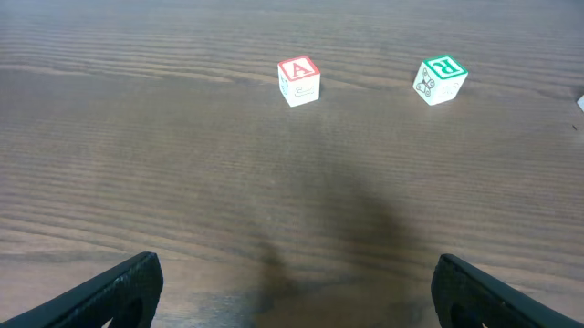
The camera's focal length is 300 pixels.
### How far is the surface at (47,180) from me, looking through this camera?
Approx. 23.4 centimeters

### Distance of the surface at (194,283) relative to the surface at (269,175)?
Approx. 9.3 centimeters

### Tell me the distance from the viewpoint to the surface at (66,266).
Approx. 19.5 centimeters

